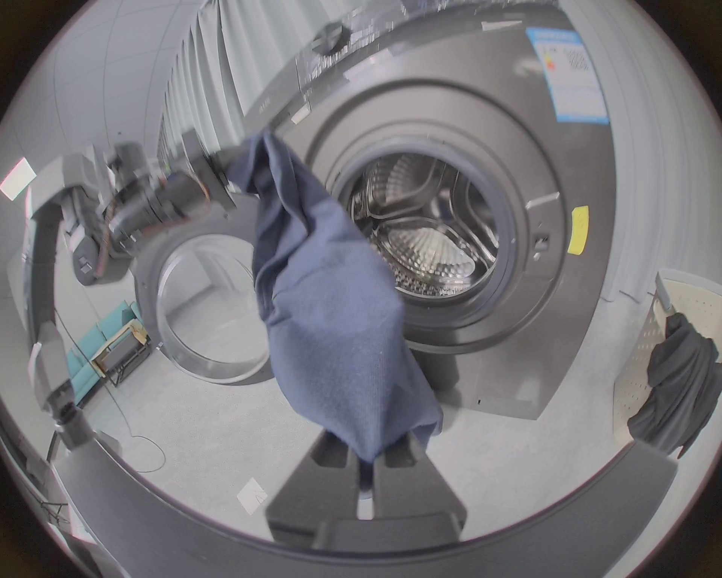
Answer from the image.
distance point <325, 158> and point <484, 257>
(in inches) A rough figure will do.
About 19 in
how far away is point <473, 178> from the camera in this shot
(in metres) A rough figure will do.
About 0.19 m
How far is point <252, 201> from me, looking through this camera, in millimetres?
About 314 mm
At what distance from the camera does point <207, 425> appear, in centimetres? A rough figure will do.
About 59 cm
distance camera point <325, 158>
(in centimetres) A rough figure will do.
About 29 cm
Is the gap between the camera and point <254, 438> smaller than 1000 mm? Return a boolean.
True
